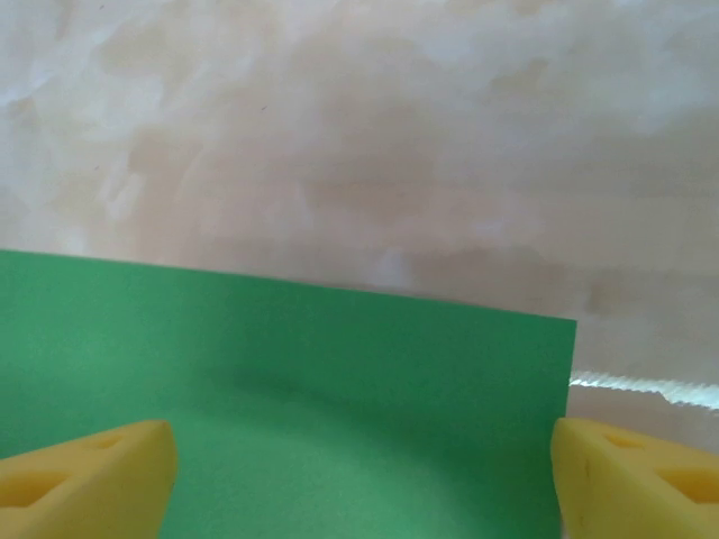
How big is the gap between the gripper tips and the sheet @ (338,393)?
15 mm
